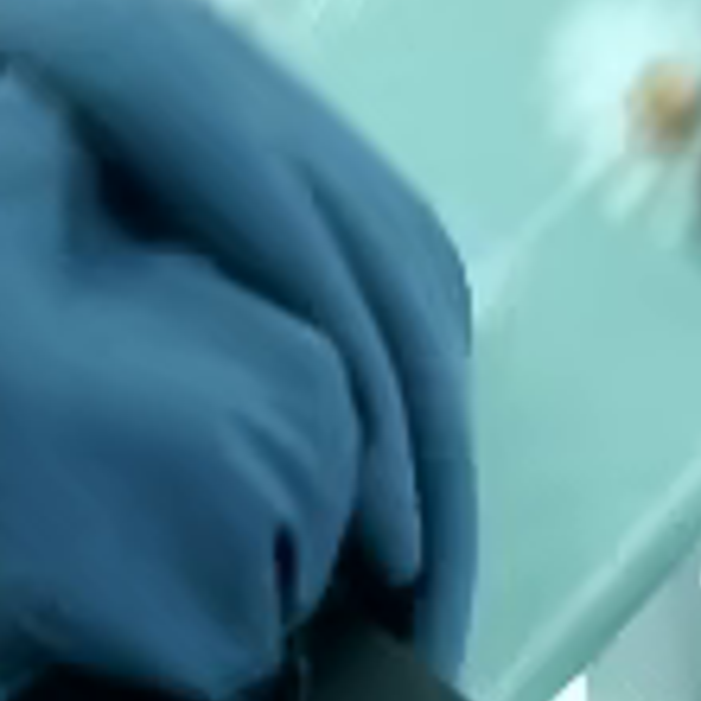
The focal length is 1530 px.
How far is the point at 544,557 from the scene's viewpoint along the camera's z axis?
0.508m

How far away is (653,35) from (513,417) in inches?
7.55

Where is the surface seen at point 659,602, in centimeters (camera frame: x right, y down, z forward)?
(10.5, 8.6, 52.8)

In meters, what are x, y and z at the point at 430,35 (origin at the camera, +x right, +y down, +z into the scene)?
(0.029, -0.114, 0.558)

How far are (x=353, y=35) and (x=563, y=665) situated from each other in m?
0.227

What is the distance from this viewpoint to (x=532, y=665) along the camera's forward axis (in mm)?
494

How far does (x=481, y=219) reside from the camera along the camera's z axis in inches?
21.23

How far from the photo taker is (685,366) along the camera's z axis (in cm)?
56.8

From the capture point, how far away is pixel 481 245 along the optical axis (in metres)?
0.535

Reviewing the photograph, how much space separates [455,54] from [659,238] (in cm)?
10.4

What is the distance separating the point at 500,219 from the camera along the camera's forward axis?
54.4 centimetres

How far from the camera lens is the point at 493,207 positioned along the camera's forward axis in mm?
544

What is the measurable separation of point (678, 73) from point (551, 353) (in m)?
0.151

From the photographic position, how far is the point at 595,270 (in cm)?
55.9

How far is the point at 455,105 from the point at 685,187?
0.105 meters

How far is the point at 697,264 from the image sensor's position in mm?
588

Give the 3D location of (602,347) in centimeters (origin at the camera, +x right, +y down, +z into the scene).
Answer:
(8.9, -0.1, 54.9)

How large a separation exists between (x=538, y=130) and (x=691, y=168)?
7.3 centimetres
